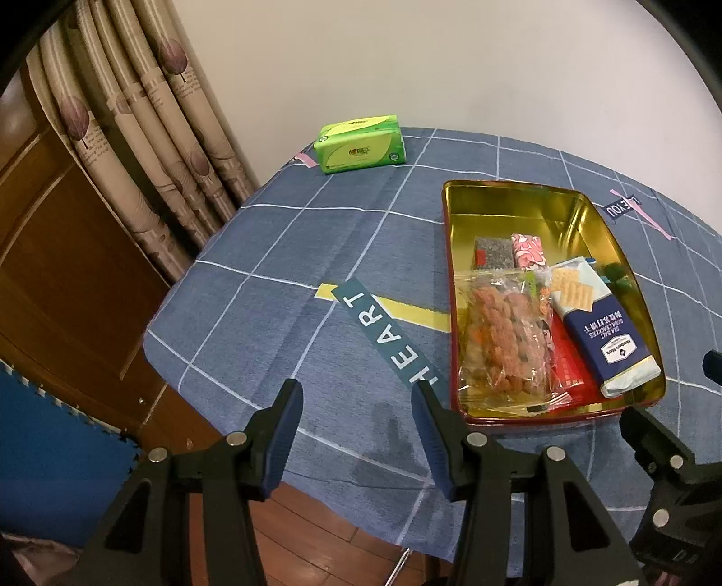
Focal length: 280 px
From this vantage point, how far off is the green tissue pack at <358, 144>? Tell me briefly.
Its depth is about 35.7 cm.
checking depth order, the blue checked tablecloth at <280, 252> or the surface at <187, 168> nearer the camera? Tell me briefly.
The blue checked tablecloth at <280, 252> is nearer.
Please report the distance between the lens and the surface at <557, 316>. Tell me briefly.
Around 16.8 cm.
